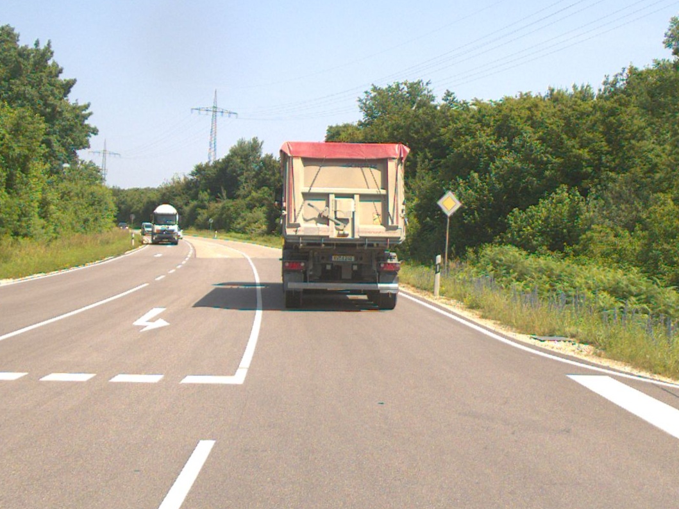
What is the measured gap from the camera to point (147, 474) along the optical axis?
6859 millimetres

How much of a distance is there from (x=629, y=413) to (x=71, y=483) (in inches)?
209

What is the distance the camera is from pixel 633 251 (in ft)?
94.8

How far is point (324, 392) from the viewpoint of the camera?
10717 millimetres

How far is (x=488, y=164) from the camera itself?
53042 mm

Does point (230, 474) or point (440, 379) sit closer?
point (230, 474)

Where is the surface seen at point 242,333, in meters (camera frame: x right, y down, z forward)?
(-1.56, 1.22, 16.77)

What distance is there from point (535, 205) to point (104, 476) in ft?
142

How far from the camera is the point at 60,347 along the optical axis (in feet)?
47.0

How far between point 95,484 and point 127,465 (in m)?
0.64

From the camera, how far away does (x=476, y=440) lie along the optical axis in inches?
325

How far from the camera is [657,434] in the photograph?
8.47 metres

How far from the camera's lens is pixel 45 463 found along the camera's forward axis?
719cm

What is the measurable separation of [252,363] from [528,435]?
5307 mm

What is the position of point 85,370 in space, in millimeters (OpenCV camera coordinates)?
(-2925, 1273, 12031)

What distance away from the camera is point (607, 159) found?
45619 millimetres

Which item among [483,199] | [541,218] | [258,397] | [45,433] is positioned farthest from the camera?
[483,199]

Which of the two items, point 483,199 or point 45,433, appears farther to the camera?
point 483,199

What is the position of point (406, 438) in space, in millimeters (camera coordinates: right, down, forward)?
(538, 1399, 8255)

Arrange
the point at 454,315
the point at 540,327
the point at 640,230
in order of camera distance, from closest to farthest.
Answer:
the point at 540,327
the point at 454,315
the point at 640,230

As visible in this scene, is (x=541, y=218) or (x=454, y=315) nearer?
(x=454, y=315)

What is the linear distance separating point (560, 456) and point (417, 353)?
22.4 feet

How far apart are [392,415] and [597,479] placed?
104 inches
